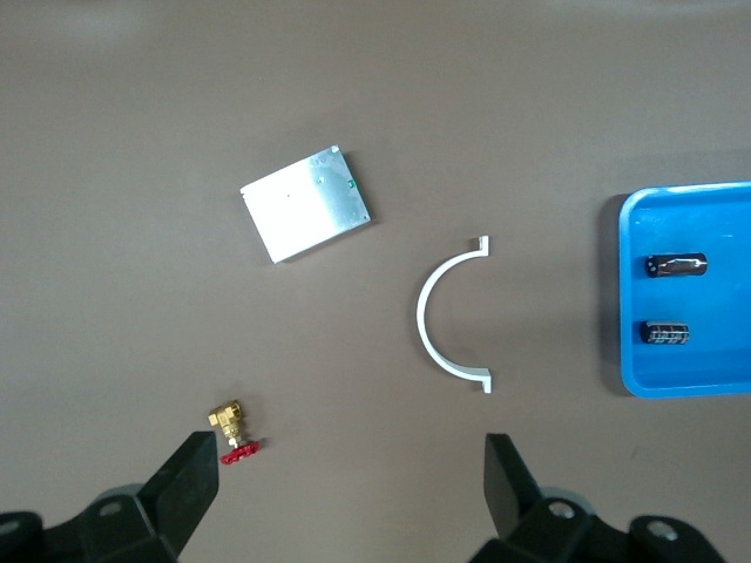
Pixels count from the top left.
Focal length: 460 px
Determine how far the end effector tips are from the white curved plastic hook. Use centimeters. 43.9
